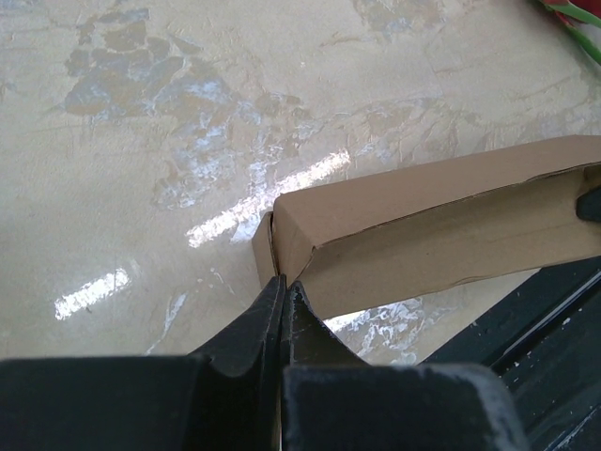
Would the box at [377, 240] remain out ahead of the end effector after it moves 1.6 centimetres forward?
Yes
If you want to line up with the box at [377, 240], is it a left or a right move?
Right
